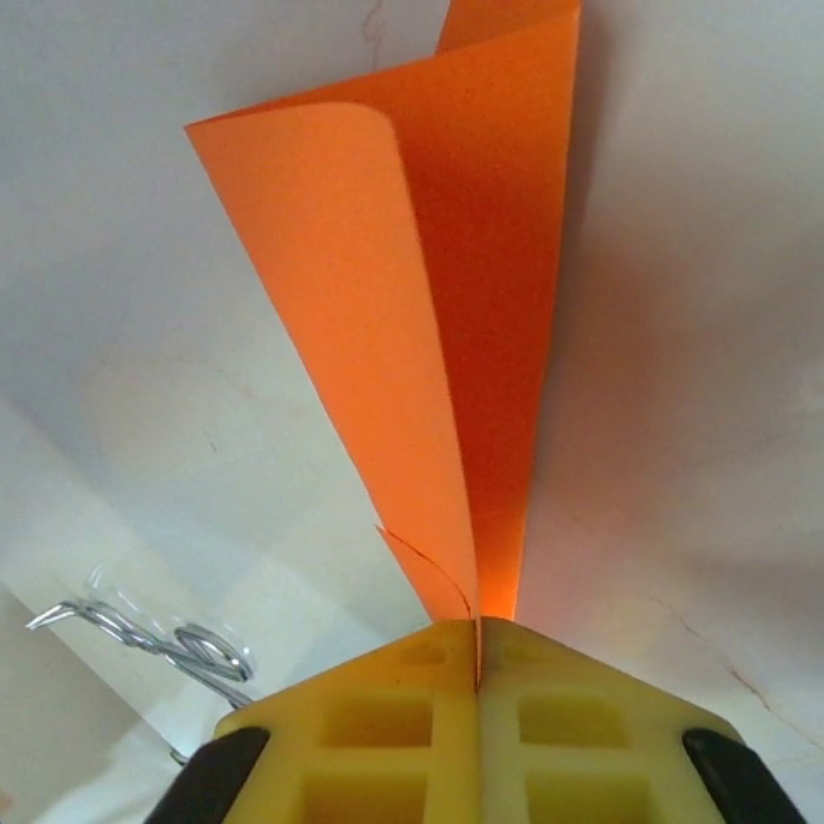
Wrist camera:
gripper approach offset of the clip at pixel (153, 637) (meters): 0.243
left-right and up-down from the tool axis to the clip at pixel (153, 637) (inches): left by 7.9 and down by 9.6
